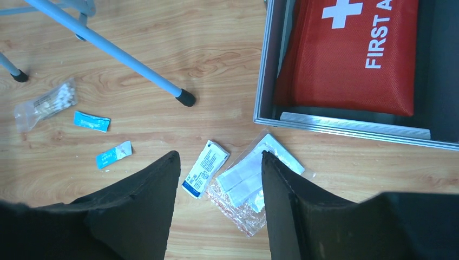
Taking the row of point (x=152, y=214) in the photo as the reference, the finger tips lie above it.
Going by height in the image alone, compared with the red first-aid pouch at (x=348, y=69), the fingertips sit lower.
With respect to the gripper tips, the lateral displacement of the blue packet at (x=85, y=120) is 241mm to the left.
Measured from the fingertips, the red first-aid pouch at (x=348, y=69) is 163mm away.
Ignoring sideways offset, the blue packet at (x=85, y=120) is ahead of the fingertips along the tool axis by 184mm.
